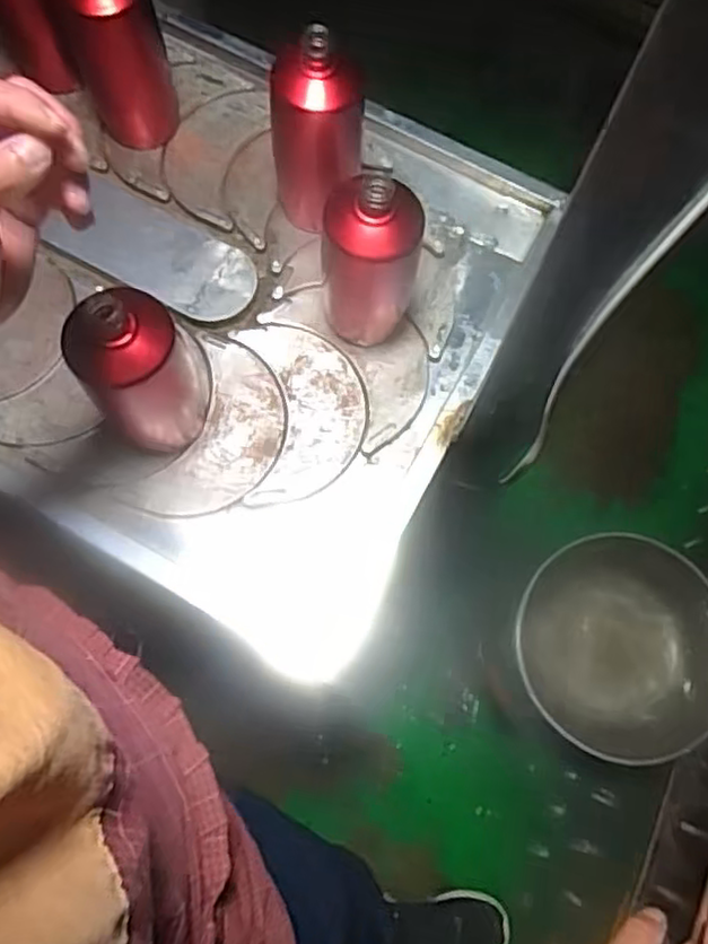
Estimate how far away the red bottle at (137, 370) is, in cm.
60.6
